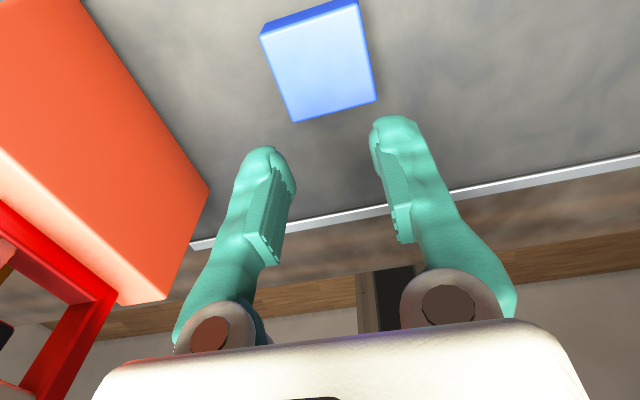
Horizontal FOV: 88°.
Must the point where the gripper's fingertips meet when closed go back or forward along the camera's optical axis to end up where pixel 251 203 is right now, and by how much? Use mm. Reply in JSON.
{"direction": "back", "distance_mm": 19}

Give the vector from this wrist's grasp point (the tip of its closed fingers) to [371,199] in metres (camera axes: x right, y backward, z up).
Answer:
(0.031, -0.106, -0.015)

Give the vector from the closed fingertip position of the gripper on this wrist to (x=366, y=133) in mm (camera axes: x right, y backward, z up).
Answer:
(23, -71, 23)

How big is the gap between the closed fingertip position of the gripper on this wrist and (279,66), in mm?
56

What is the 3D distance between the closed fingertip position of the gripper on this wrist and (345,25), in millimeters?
59

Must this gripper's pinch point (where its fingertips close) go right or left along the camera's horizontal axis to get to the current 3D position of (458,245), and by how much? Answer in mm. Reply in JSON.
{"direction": "right", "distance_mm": 27}

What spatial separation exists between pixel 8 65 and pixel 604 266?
2654 mm

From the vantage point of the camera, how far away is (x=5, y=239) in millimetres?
118

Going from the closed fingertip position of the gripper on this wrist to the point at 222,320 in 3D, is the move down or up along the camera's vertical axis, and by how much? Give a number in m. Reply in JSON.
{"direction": "down", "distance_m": 0.042}

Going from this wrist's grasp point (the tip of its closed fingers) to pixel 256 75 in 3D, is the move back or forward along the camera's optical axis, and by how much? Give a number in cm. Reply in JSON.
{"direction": "forward", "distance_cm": 4.9}

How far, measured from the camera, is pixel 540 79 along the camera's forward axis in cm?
17.0

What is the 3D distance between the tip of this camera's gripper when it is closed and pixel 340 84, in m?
0.05

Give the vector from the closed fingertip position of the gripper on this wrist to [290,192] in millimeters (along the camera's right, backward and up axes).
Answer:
(-15, -1, -12)

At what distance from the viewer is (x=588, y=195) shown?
255mm

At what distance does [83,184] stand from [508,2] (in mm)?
194

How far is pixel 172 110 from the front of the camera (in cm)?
18.6

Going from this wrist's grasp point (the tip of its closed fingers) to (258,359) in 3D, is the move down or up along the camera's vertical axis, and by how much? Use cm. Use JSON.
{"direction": "down", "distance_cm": 3.9}

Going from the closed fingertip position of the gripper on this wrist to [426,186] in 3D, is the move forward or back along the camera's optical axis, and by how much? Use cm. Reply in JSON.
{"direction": "back", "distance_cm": 3.4}

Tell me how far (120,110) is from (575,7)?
0.21 metres

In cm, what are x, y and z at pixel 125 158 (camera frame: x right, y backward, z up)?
(-9.0, -15.4, 1.9)
